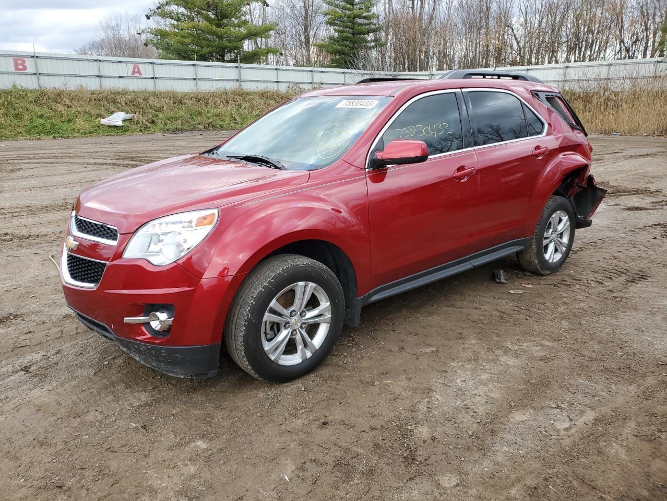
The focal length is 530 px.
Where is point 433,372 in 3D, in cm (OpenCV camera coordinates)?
(64, 79, 343)

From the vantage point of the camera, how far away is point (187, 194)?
3144mm

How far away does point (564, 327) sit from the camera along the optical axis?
13.5ft

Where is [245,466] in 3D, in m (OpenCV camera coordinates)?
(-0.43, 1.05, 2.58)

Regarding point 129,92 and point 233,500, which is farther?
point 129,92

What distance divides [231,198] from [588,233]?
5554 mm

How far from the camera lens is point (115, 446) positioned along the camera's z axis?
8.96ft

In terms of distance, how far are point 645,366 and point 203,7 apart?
38.1m

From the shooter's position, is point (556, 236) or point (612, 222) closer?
point (556, 236)

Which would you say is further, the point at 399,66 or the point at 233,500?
the point at 399,66

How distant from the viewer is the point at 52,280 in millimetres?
5094

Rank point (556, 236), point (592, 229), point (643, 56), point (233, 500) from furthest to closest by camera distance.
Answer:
point (643, 56) > point (592, 229) > point (556, 236) > point (233, 500)

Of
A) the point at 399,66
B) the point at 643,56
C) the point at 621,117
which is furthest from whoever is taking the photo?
the point at 399,66

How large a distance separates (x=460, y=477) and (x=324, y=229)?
156 centimetres

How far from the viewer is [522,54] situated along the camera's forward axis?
128 feet

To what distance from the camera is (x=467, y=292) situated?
192 inches

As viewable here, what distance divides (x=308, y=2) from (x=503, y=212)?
53654 mm

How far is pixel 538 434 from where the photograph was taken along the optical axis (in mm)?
2788

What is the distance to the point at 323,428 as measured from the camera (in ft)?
9.41

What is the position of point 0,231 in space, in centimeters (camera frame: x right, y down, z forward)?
(-430, -24, 687)

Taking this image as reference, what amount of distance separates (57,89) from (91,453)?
87.1 ft

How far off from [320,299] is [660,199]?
26.1ft

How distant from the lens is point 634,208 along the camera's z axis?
8.34m
